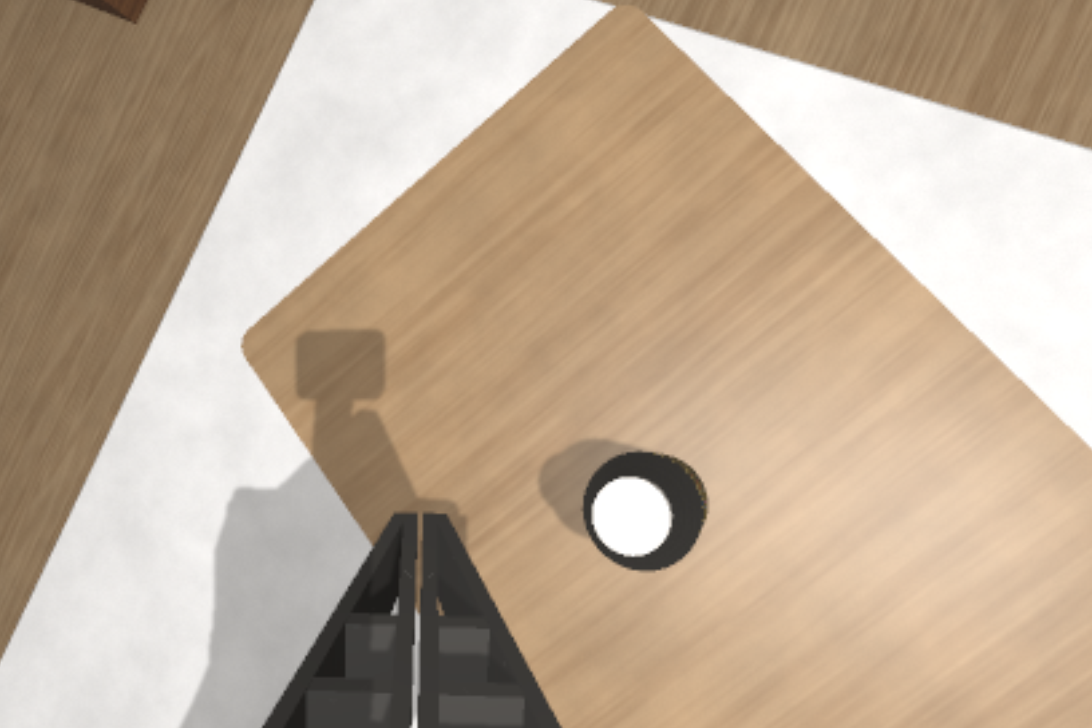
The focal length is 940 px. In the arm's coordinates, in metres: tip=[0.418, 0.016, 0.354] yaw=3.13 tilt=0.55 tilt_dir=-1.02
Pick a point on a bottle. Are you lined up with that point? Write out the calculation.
Bottle: pixel (643, 509)
Going straight down, the gripper lands at: (619, 492)
Offset right in the image ≈ 0.009 m
Offset up in the image ≈ -0.006 m
Image right, in the arm's axes = (cos(yaw), sin(yaw)) = (cos(3.13), sin(3.13)) = (-1.000, 0.012)
Image up, in the arm's axes = (-sin(yaw), cos(yaw)) = (-0.012, -1.000)
Move = offset right × image right + offset up × image up = 0.009 × (-1.000, 0.012) + (-0.006) × (-0.012, -1.000) = (-0.009, 0.006) m
Target = tip + move = (0.418, 0.016) + (-0.009, 0.006) = (0.409, 0.022) m
Distance to move = √((-0.009)² + 0.006²) = 0.011 m
Lined up (within 0.02 m)? 0.011 < 0.02, so yes
